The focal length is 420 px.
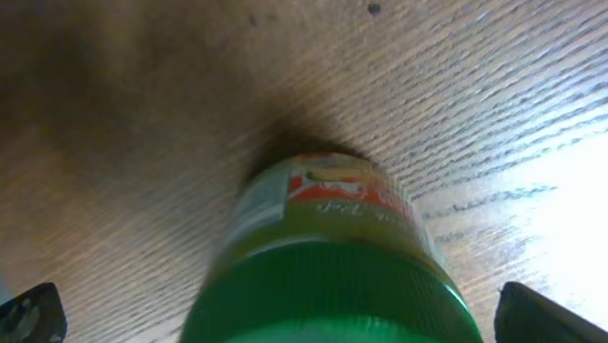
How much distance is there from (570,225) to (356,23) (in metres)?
0.103

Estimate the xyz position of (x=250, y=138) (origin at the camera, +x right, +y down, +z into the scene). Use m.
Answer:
(-0.018, -0.011, 0.142)

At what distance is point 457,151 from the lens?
14.2 centimetres

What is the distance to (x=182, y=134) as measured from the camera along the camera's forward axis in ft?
0.467

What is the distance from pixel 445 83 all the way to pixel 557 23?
0.119 feet

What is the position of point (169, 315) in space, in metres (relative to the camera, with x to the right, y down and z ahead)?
(-0.055, 0.058, 0.169)

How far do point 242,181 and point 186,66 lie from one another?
44mm

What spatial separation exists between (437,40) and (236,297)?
0.099 metres

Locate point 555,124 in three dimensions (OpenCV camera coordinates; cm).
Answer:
(8.1, -1.5, 13.8)

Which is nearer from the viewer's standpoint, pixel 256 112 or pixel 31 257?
pixel 256 112

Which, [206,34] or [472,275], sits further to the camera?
[472,275]

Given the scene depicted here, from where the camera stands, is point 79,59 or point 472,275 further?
point 472,275

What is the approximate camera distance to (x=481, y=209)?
0.149 m

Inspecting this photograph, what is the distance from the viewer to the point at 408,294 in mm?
73

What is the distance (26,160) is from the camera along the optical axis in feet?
0.482

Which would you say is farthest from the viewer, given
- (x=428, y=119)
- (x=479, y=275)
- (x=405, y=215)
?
(x=479, y=275)

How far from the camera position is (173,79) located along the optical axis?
0.445 feet

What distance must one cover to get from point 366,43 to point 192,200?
81 mm

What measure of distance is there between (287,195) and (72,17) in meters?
0.092

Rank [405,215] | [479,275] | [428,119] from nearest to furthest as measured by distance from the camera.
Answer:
[405,215] → [428,119] → [479,275]

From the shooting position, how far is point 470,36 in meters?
0.129

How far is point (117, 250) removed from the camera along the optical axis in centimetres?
16.0

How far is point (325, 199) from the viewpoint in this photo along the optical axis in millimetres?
103
